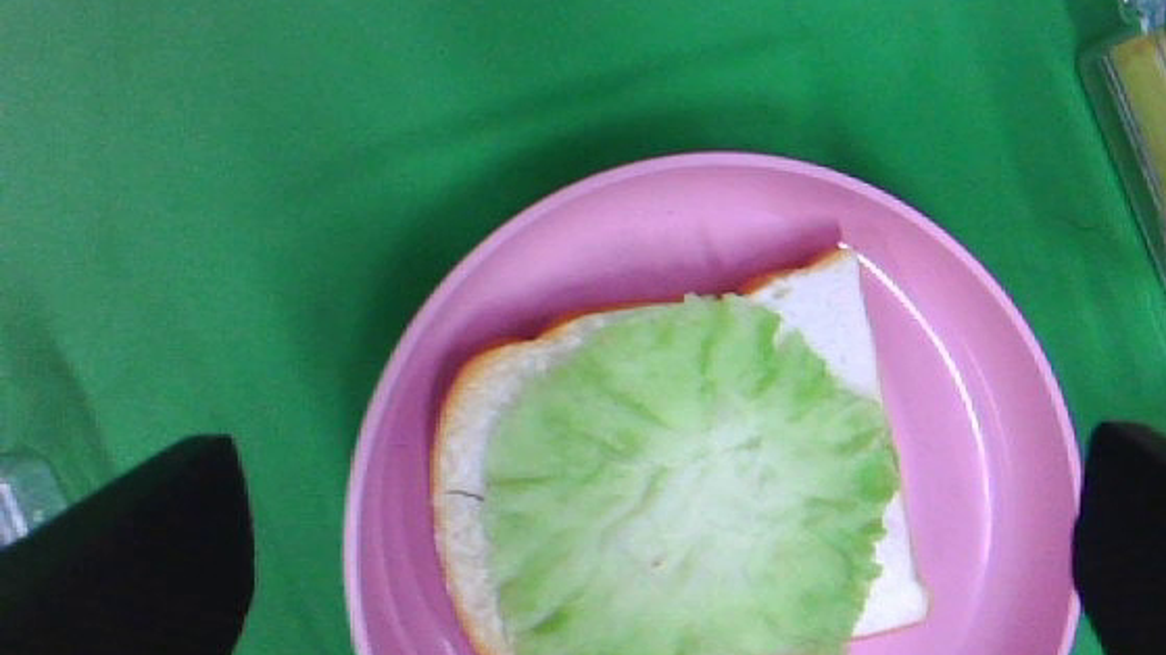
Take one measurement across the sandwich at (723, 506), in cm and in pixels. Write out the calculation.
Real size ≈ 13.1 cm
Opposite edges: (444, 577), (897, 463)
Size in the image = √((897 - 444)² + (577 - 463)²) = 467 px
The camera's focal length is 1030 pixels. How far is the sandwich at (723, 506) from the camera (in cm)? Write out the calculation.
Depth = focal length × real size / size in the image = 1030 × 13.1 / 467 = 28.9 cm
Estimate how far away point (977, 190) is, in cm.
33.9
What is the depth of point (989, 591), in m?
0.318
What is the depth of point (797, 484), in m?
0.292
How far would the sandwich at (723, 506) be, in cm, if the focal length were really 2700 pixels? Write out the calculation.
Depth = focal length × real size / size in the image = 2700 × 13.1 / 467 = 75.7 cm
